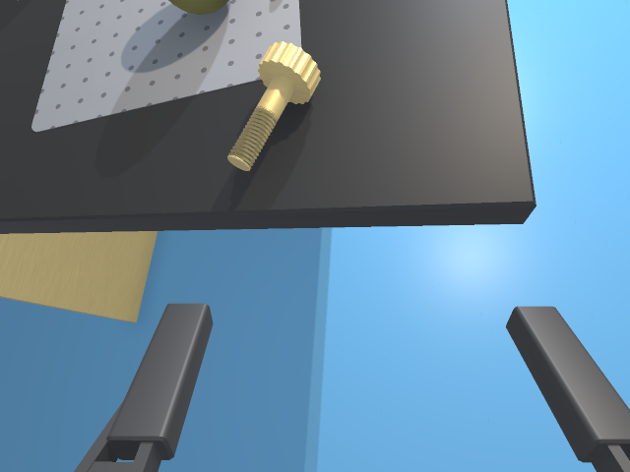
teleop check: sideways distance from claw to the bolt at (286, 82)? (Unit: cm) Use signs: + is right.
-3.0
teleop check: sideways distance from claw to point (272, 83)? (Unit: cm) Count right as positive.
-3.9
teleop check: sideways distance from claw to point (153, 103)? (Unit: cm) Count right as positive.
-13.9
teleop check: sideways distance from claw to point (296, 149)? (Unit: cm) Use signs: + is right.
-2.4
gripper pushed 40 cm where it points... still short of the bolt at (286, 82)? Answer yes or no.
No
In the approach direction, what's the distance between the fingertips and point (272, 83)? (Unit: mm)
176
